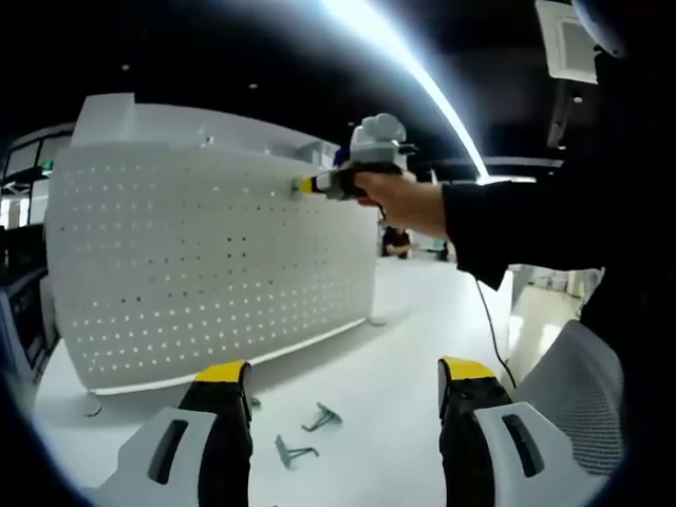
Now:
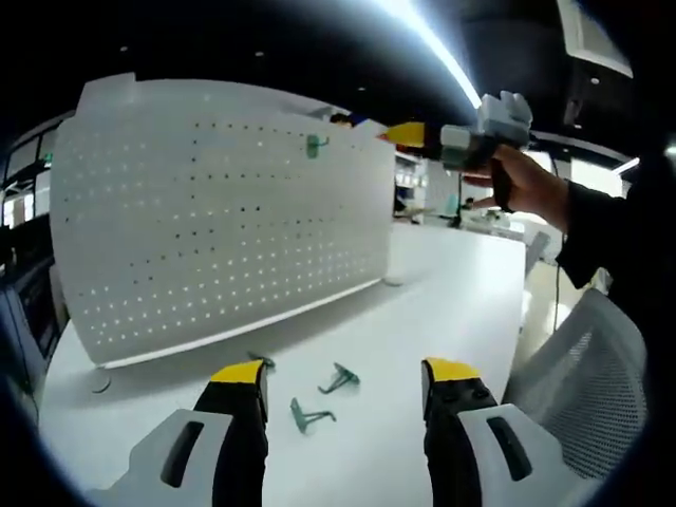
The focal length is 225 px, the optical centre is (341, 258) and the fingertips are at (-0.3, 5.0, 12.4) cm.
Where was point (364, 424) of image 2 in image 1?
[347, 459]
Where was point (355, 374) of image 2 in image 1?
[337, 414]
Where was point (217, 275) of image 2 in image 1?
[204, 316]
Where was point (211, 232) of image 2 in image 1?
[200, 277]
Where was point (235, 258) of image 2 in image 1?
[222, 301]
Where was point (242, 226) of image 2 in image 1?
[229, 271]
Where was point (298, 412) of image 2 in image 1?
[282, 448]
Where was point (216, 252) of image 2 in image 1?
[204, 295]
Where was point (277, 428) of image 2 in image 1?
[262, 461]
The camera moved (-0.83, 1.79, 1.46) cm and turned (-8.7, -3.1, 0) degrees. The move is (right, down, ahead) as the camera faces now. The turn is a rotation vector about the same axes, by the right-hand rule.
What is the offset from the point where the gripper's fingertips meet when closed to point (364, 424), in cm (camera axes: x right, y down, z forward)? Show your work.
Same point in image 1: (347, 459)
Lens distortion: too large to triangulate
Estimated depth ≈ 19.4 cm
Right of the camera ≈ 2.5 cm
Down from the camera ≈ 17.9 cm
From the fingertips = (right, down, depth) − fingertips = (2.5, 17.9, 19.4) − (-0.3, 5.0, 12.4) = (2.8, 12.9, 7.0) cm
Between the fingers? no
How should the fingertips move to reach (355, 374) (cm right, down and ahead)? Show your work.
Same point in image 1: (337, 414)
Lens distortion: too large to triangulate
Estimated depth ≈ 24.9 cm
Right of the camera ≈ 1.7 cm
Down from the camera ≈ 14.2 cm
From the fingertips = (right, down, depth) − fingertips = (1.7, 14.2, 24.9) − (-0.3, 5.0, 12.4) = (2.0, 9.2, 12.5) cm
Between the fingers? no
